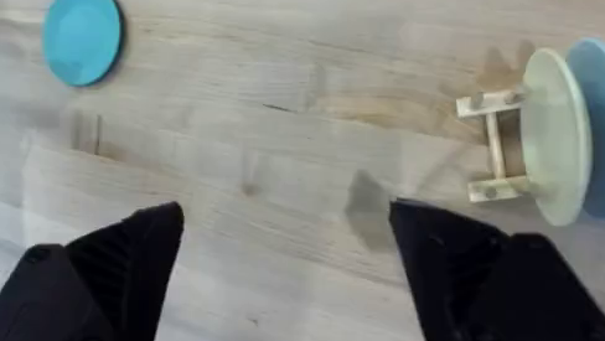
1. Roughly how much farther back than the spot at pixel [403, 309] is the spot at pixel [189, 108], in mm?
About 71 mm
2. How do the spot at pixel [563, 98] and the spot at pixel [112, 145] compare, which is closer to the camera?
The spot at pixel [563, 98]
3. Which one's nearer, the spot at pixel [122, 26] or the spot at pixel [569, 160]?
The spot at pixel [569, 160]
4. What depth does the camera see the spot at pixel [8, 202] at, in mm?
About 560 mm
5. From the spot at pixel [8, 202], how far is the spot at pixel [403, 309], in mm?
About 496 mm
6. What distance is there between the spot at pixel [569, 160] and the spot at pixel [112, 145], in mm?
About 438 mm
